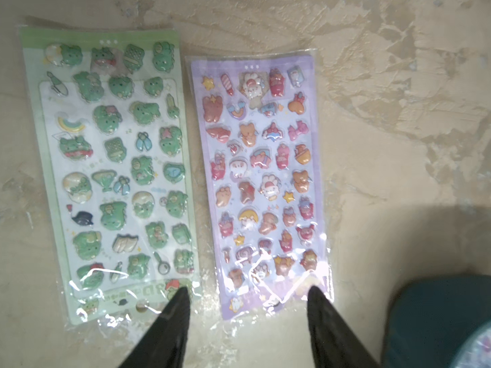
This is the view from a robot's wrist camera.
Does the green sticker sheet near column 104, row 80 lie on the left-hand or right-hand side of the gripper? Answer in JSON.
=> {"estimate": "left"}
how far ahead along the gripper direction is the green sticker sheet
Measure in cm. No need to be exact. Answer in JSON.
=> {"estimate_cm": 10}
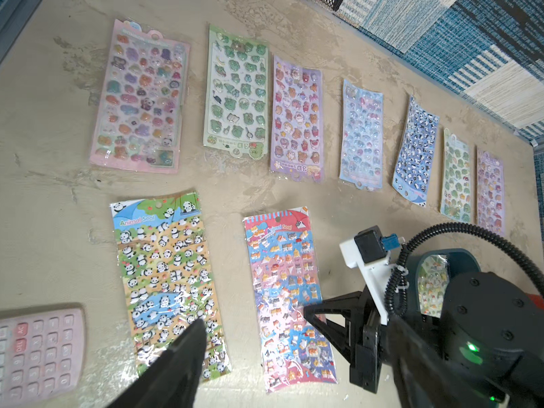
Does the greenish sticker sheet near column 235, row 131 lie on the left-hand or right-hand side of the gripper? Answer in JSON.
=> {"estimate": "left"}
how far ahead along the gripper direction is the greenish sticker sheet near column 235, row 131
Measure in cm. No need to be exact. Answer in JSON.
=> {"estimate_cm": 29}
